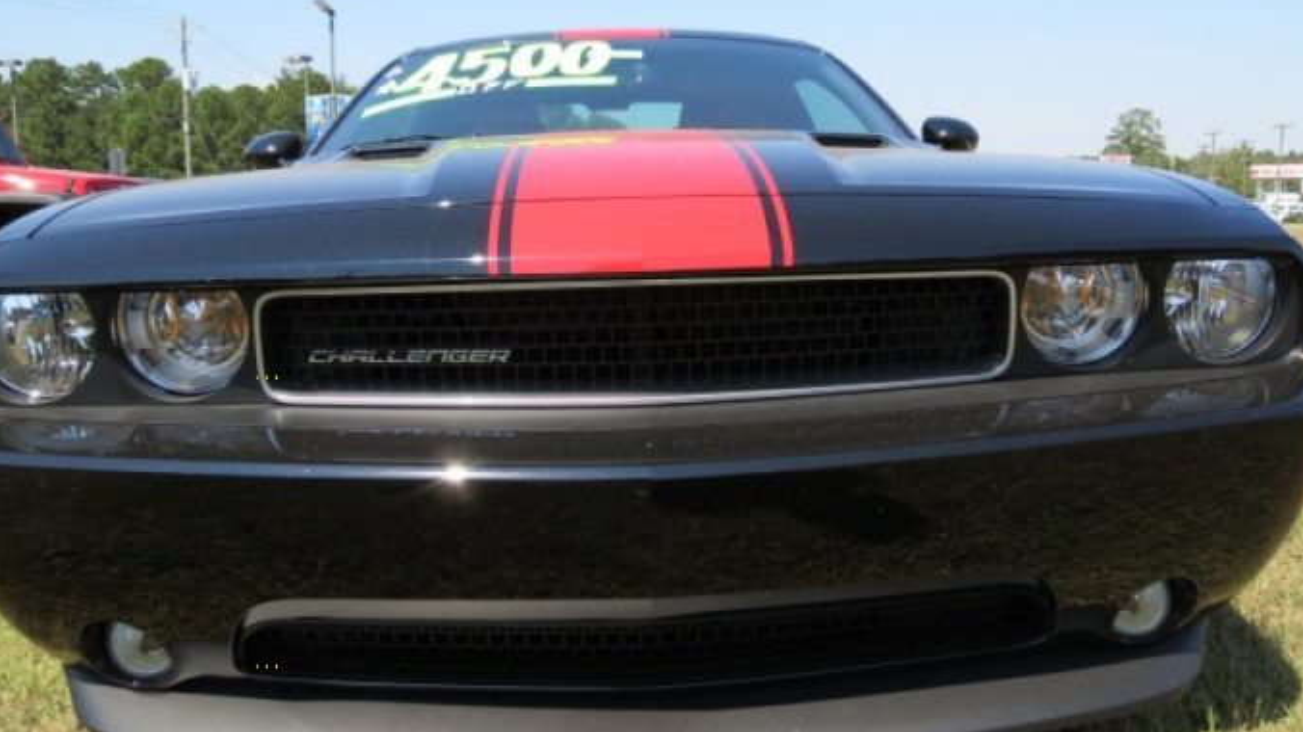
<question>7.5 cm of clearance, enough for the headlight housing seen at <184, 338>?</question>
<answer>no</answer>
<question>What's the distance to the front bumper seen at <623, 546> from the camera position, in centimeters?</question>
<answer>160.2 cm</answer>
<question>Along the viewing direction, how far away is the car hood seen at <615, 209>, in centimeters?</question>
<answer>165.7 cm</answer>
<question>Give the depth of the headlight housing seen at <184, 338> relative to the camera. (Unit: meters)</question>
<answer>1.695 m</answer>
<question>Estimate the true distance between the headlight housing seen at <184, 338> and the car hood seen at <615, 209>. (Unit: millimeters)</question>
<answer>594 mm</answer>
